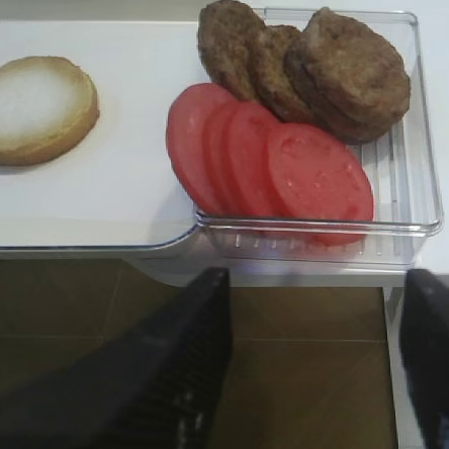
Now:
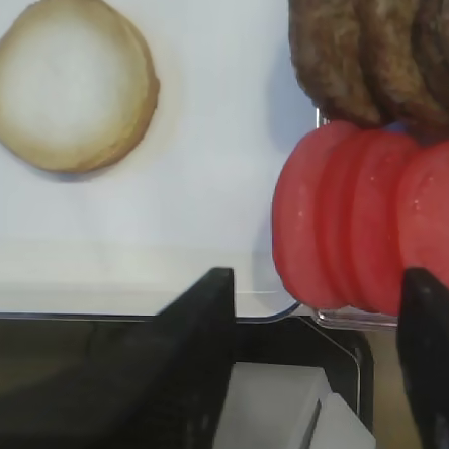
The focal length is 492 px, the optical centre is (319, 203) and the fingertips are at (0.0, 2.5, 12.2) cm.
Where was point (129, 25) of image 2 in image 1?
[87, 75]
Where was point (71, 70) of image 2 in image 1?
[32, 94]
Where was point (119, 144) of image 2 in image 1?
[57, 137]
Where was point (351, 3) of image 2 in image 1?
[243, 37]
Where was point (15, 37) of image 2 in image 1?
out of view
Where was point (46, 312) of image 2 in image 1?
out of view
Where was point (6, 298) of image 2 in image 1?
out of view
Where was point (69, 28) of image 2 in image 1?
[39, 74]
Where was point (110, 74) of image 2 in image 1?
[63, 97]
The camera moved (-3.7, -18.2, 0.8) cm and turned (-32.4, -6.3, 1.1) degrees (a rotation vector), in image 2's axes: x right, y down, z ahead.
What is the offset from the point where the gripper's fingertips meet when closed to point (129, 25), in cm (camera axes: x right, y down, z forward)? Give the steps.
Match in image 1: (87, 75)
Lens distortion: small
Corrected for the turn = (87, 75) rotated by (32.4, 6.3, -1.1) degrees = (68, -295)
Parallax in y = -295 - 25 = -320 px
Pixels from centre = -295 - 203 = -498 px
Depth = (focal length × move down - pixels from centre × move ahead) / parallax = (492 × (-18.2) - (-498) × 0.8) / (-320) = (-8954.4 - (-398.4)) / (-320) = -8556 / (-320) = 26.7 cm
Right of the camera ≈ -10.2 cm
Down from the camera ≈ -9.5 cm
Offset = (right, down, depth) - fingertips = (-10.2, -9.5, 26.7) - (0.0, 2.5, 12.2) = (-10.2, -12.0, 14.5) cm
If I closed now, would that point be between the fingertips? no
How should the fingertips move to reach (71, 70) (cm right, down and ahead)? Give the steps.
Match in image 1: (32, 94)
Lens distortion: small
Corrected for the turn = (32, 94) rotated by (32.4, 6.3, -1.1) degrees = (10, -255)
Parallax in y = -255 - 70 = -325 px
Pixels from centre = -255 - 203 = -458 px
Depth = (focal length × move down - pixels from centre × move ahead) / parallax = (492 × (-18.2) - (-458) × 0.8) / (-325) = (-8954.4 - (-366.4)) / (-325) = -8588 / (-325) = 26.4 cm
Right of the camera ≈ -13.1 cm
Down from the camera ≈ -7.0 cm
Offset = (right, down, depth) - fingertips = (-13.1, -7.0, 26.4) - (0.0, 2.5, 12.2) = (-13.1, -9.5, 14.2) cm
If I closed now, would that point be between the fingertips? no
